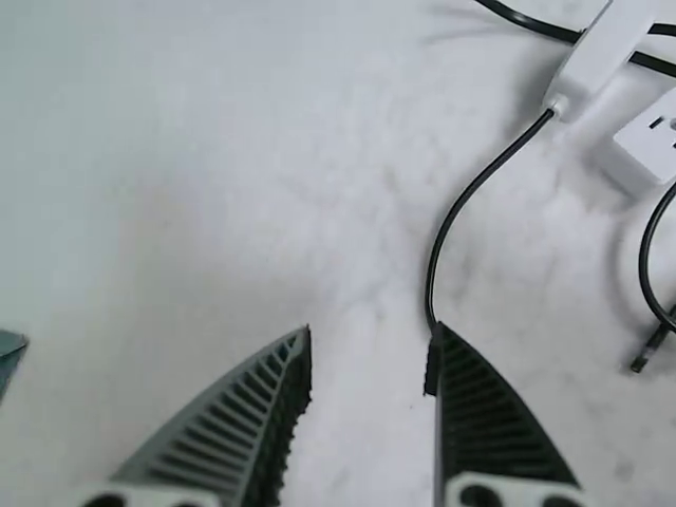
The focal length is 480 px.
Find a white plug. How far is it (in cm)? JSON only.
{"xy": [608, 42], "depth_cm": 19.9}
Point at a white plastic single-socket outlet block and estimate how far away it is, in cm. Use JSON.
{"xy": [639, 155], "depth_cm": 19.0}
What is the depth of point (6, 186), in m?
0.259
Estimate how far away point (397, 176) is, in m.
0.226
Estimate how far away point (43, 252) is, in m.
0.241
